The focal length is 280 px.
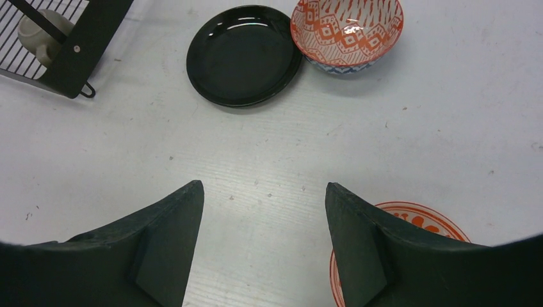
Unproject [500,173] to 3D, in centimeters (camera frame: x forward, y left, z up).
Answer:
(27.8, -23.4, -2.0)

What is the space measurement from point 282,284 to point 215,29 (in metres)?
0.324

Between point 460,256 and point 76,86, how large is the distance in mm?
437

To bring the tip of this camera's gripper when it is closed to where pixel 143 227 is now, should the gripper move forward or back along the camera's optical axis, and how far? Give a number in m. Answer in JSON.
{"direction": "back", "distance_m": 0.066}

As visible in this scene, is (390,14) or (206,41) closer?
(390,14)

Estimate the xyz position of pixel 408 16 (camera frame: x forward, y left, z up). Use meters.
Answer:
(0.349, -0.176, 0.174)

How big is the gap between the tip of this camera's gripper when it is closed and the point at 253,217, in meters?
0.164

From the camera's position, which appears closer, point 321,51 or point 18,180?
point 321,51

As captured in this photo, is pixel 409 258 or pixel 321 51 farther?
pixel 321 51

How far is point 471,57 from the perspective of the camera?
31.9 centimetres

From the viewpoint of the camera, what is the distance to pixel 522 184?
271 millimetres

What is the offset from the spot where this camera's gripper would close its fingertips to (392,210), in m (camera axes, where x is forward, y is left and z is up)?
(0.089, -0.109, -0.031)

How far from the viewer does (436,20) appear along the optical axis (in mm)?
341

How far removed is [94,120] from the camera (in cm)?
37.8

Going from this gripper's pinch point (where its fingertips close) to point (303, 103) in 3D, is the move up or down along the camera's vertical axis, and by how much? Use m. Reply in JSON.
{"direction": "up", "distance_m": 0.077}

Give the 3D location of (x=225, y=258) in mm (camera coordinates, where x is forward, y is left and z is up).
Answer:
(296, 47, -112)

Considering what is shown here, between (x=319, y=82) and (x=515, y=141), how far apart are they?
8.43 inches

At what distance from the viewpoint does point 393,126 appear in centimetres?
31.0

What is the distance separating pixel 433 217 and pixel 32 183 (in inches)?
18.48

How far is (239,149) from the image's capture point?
0.331 m

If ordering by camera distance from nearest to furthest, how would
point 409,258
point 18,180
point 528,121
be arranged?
point 409,258 → point 528,121 → point 18,180

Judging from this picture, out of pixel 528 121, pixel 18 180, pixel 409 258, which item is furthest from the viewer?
pixel 18 180

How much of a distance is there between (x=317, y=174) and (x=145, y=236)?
0.245 metres

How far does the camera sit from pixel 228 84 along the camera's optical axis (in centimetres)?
35.2

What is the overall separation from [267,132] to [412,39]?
212 millimetres

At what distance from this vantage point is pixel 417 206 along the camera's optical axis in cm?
22.7

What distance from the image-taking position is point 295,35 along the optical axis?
11.98 inches
